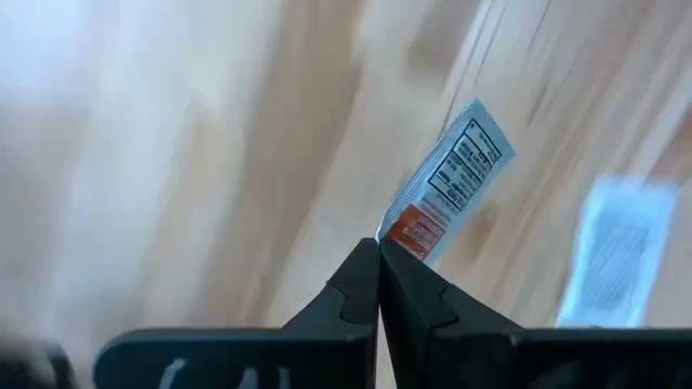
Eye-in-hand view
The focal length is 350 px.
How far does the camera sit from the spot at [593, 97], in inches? 5.4 in
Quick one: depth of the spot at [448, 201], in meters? 0.114 m
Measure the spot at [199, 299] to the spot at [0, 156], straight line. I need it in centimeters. 12.4 cm
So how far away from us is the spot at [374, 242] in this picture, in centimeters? 10.3 cm
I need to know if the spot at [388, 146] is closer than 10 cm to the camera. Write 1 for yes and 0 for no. 0
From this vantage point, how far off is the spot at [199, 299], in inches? 6.7 in
